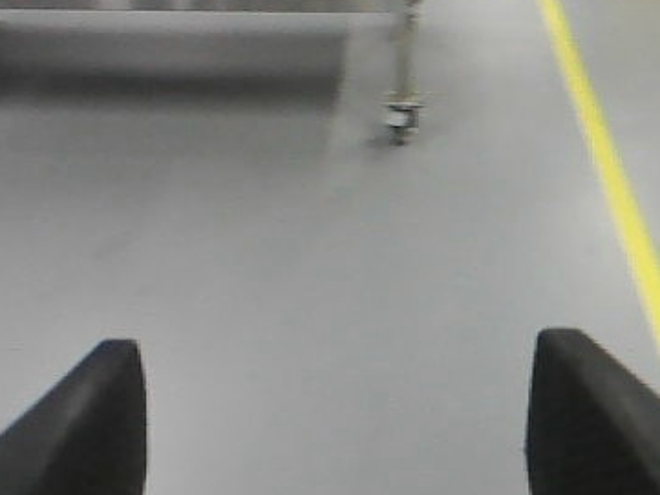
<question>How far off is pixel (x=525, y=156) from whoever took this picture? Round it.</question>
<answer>2.2 meters</answer>
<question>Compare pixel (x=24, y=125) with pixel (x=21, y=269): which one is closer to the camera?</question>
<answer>Pixel (x=21, y=269)</answer>
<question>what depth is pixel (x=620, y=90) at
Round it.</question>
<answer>2.5 meters</answer>
